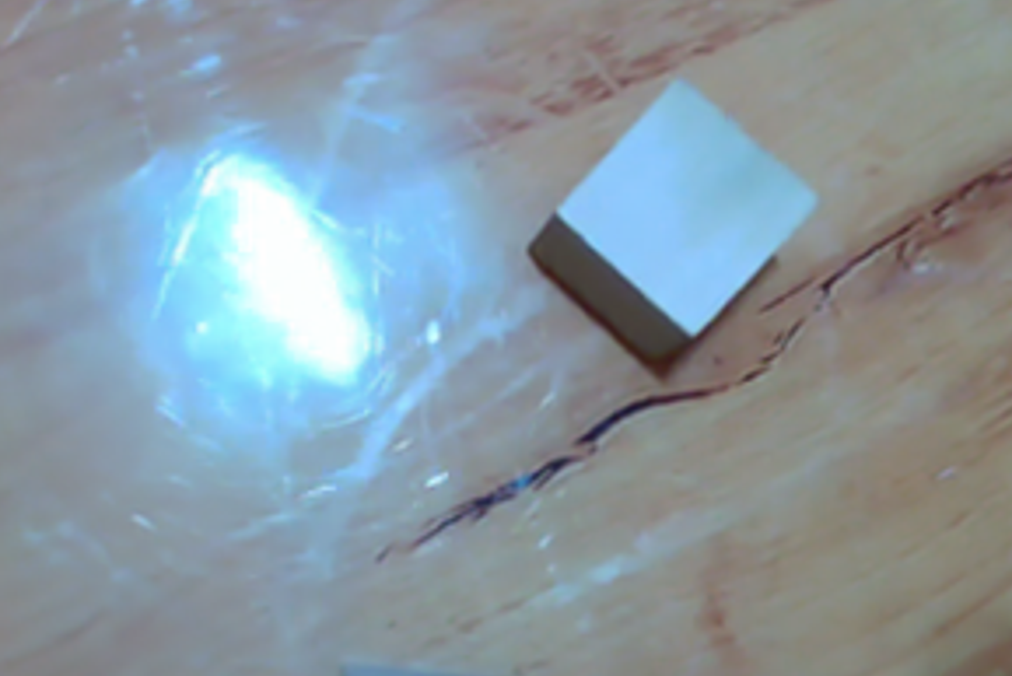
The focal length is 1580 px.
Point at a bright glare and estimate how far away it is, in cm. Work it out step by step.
Location: (292, 292)
Edges: (224, 156), (338, 385)
Size in the image = √((338 − 224)² + (385 − 156)²) = 256 px
Physical size ≈ 4.5 cm
Distance from the camera = focal length × physical size ÷ size in the image = 1580 × 4.5 ÷ 256 = 27.8 cm
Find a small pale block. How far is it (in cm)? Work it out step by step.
Location: (681, 215)
Edges: (593, 313), (750, 139)
Size in the image = √((750 − 593)² + (313 − 139)²) = 234 px
Physical size ≈ 3.9 cm
Distance from the camera = focal length × physical size ÷ size in the image = 1580 × 3.9 ÷ 234 = 26.3 cm
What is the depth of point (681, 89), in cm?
25.0
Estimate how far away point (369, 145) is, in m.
0.28
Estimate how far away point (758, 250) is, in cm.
24.8
